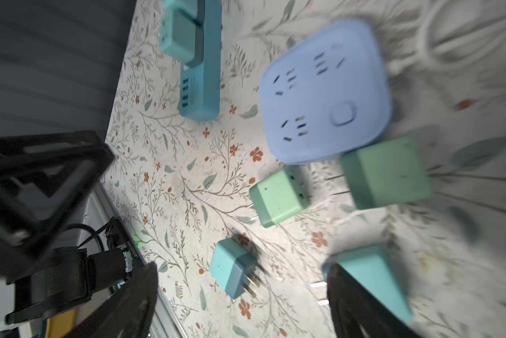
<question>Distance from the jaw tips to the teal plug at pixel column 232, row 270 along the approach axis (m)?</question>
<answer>0.072 meters</answer>
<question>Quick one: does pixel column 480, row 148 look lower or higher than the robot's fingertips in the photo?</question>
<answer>Higher</answer>
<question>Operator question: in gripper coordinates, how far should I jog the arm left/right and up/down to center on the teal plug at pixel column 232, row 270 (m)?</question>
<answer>Left 0.009 meters / down 0.099 meters</answer>
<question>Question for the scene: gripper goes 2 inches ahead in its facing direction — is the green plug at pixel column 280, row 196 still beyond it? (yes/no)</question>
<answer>Yes</answer>
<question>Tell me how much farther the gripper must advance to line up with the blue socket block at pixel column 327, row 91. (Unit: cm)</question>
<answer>9.9 centimeters</answer>
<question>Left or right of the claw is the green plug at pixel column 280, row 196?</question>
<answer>Right</answer>
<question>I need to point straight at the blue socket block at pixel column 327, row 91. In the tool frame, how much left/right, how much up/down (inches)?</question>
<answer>Right 2.8 inches / up 2.7 inches</answer>
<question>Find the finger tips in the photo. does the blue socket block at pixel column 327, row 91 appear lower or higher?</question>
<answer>Higher</answer>
